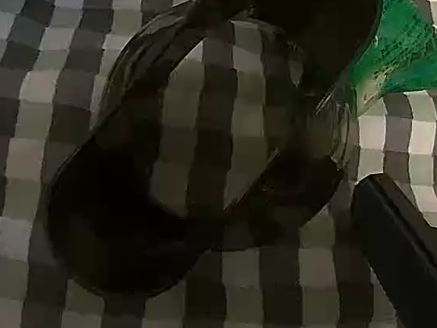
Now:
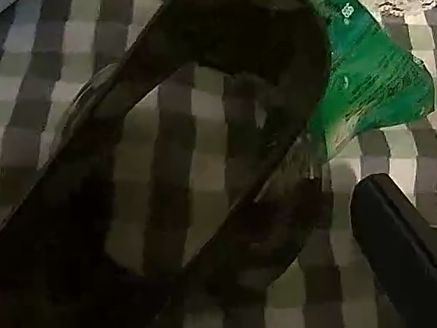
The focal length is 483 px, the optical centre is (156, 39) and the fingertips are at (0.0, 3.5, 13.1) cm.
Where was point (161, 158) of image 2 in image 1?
[206, 106]
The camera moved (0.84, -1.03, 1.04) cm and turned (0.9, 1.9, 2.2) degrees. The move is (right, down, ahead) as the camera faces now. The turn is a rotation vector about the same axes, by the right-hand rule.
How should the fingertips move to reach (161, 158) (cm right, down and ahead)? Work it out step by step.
In image 1: (206, 106)
Lens distortion: small
Without the rotation = (206, 106) rotated by (-0.9, -1.9, -2.2) degrees = (193, 112)
Shift in y = 112 - 158 = -46 px
Pixels from centre = 112 - 39 = 73 px
Depth = (focal length * move down - pixels from centre * move ahead) / shift = (483 * (-1.03) - 73 * 1.04) / (-46) = (-497.49 - 75.92) / (-46) = -573.41 / (-46) = 12.5 cm
Right of the camera = (x - centre x) * depth / focal length = (161 - 156) * 12.5 / 483 = 0.1 cm
Down from the camera = (y - centre y) * depth / focal length = (158 - 39) * 12.5 / 483 = 3.1 cm
From the fingertips = (right, down, depth) - fingertips = (0.1, 3.1, 12.5) - (0.0, 3.5, 13.1) = (0.1, -0.4, -0.6) cm
Between the fingers? yes
